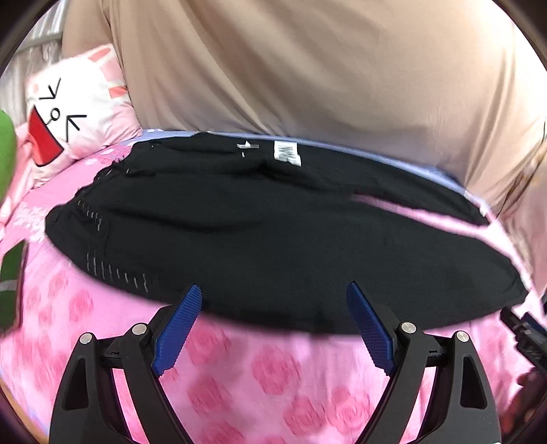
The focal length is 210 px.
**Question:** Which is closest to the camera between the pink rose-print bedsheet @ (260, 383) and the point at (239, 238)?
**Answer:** the pink rose-print bedsheet @ (260, 383)

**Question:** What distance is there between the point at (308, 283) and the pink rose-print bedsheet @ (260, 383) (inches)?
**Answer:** about 3.4 inches

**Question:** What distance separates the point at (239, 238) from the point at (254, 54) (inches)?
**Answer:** about 14.3 inches

